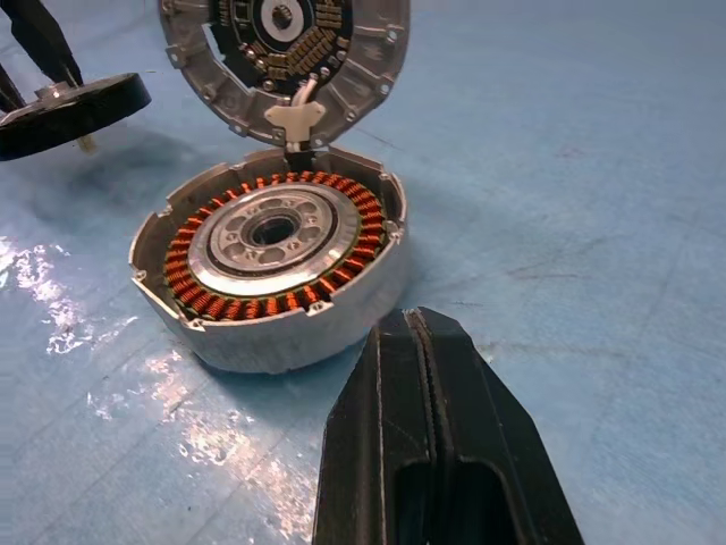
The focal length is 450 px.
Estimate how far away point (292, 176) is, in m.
0.188
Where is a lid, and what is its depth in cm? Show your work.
Location: (290, 70)
Opposite edges: (183, 73), (397, 73)
Span in the image = 397 - 183 = 214 px
True span ~ 8.7 cm
Depth = focal length * true span / span in the image = 450 * 8.7 / 214 = 18.3 cm
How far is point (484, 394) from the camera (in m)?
0.071
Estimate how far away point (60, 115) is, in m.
0.216
